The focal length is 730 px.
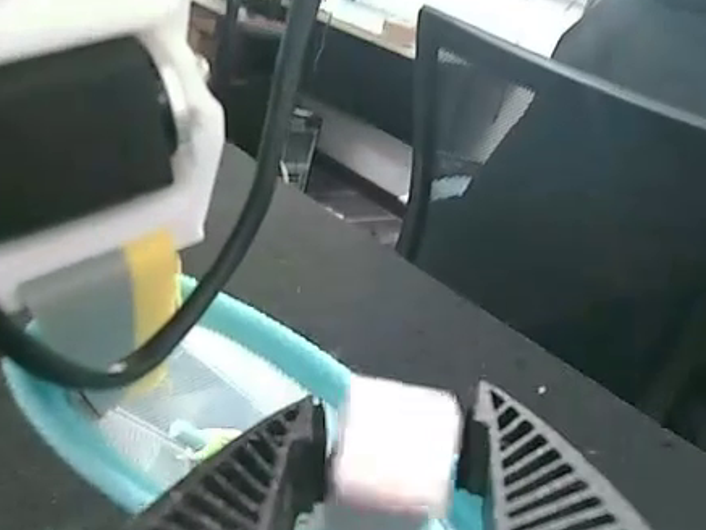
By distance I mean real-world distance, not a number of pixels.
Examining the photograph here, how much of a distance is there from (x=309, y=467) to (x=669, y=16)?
2.325 ft

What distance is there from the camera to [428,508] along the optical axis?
0.115m

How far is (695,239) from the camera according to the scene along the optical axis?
67.0 cm

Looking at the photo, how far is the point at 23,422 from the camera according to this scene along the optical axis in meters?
0.316

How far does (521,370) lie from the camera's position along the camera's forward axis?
17.28 inches

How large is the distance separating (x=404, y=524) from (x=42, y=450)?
0.232 metres

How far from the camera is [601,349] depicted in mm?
761

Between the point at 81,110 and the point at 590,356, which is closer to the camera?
the point at 81,110

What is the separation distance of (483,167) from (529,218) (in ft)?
0.245

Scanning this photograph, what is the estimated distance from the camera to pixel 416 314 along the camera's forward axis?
0.471 meters

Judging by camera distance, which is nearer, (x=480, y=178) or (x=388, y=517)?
(x=388, y=517)

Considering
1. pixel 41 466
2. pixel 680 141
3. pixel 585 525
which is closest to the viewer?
pixel 585 525

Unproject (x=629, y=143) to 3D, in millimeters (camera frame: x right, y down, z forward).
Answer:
(257, -113, 674)

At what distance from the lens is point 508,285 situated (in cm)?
80.0

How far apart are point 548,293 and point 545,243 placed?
55mm

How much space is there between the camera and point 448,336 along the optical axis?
455mm

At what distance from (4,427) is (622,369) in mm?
620

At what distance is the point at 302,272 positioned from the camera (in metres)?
0.485

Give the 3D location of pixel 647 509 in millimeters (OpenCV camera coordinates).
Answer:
(144, 120, 351)

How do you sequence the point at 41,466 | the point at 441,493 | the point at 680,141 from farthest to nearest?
the point at 680,141
the point at 41,466
the point at 441,493

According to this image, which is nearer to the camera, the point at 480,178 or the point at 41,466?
the point at 41,466

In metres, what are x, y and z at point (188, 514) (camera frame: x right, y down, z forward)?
(-0.019, 0.029, 0.086)

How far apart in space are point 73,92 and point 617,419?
1.247 ft
